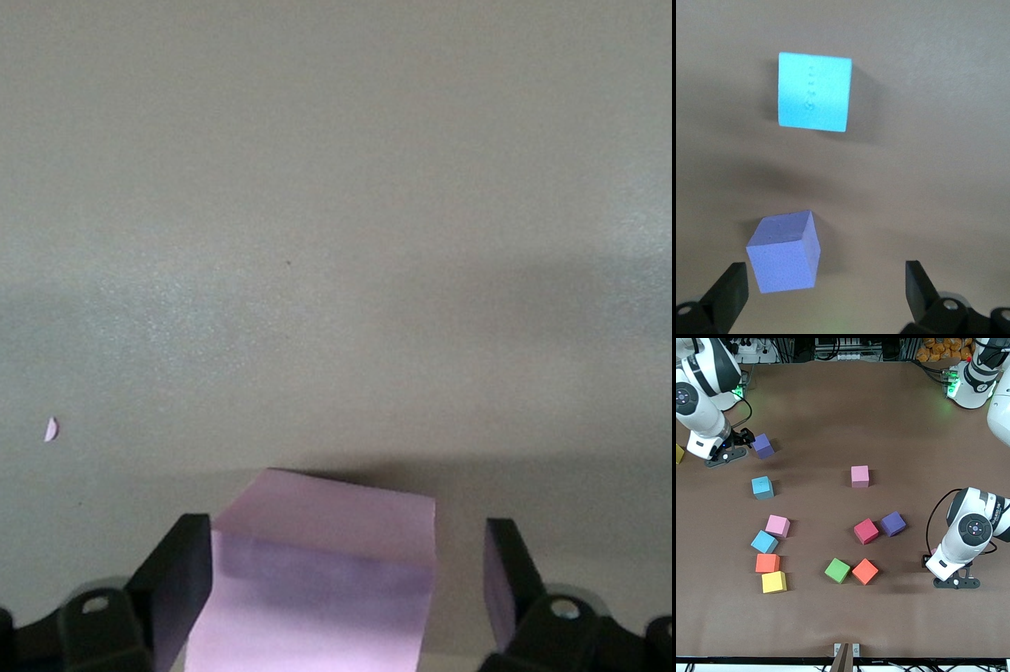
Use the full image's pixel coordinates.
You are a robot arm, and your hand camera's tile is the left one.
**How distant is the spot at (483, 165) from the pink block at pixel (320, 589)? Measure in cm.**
Approx. 14.6 cm

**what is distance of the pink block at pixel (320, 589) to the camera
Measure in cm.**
Approx. 15.6 cm

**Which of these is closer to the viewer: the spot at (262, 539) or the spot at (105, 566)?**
The spot at (262, 539)

